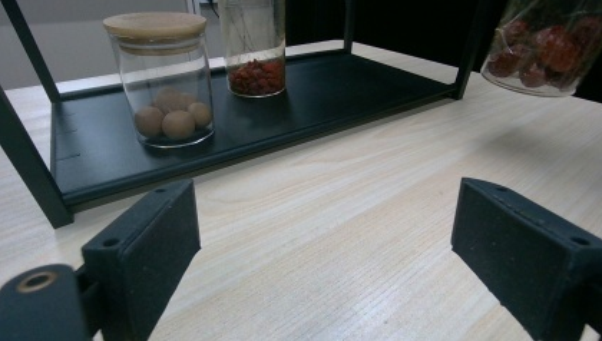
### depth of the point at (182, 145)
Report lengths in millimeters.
240 mm.

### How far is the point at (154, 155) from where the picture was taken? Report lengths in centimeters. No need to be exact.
23 cm.

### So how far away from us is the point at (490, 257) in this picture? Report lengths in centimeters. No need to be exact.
8 cm.

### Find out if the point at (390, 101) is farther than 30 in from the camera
Nope.

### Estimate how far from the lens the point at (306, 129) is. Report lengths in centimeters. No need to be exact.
26 cm.

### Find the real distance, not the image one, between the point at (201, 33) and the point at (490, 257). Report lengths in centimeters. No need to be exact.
22 cm.

